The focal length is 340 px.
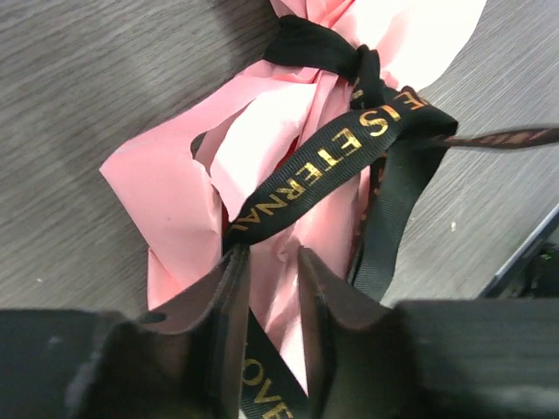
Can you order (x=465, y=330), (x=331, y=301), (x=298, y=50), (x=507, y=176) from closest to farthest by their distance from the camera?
(x=465, y=330), (x=331, y=301), (x=298, y=50), (x=507, y=176)

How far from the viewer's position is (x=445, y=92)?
240 millimetres

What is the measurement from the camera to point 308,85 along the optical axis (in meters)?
0.12

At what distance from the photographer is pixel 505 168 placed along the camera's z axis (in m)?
0.30

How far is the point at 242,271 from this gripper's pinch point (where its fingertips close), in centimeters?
3.6

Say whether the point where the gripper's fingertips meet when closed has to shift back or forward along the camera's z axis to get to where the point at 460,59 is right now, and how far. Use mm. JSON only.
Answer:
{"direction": "forward", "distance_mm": 92}

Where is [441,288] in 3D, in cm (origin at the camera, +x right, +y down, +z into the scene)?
(13.8, 6.6, 29.2)

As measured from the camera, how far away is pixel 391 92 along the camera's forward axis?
0.12 metres

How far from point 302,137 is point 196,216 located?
4.6cm

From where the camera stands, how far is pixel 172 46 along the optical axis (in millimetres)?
145

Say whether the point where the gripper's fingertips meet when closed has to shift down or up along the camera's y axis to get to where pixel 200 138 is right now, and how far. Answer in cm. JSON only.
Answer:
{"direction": "up", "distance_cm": 4.3}

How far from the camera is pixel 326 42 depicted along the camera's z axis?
0.12m

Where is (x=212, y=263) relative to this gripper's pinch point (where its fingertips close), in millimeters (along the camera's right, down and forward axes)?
(-21, 1, -25)

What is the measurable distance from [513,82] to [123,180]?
31.0 centimetres

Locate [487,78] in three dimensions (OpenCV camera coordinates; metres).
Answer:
(0.160, -0.102, 0.262)

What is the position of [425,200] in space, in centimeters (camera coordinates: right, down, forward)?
(10.8, -0.8, 25.5)

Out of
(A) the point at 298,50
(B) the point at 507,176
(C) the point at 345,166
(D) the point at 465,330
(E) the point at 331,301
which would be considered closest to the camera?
(D) the point at 465,330

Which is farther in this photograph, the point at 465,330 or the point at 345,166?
the point at 345,166

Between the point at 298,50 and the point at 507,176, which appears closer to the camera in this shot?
the point at 298,50

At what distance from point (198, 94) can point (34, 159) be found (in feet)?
0.23

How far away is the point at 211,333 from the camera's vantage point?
2.59 inches

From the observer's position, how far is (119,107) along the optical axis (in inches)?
5.50

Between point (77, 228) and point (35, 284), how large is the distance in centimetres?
2.7

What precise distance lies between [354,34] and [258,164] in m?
0.07

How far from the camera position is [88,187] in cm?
14.0

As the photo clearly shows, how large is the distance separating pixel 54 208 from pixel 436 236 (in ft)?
0.83

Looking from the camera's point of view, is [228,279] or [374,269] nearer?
[228,279]
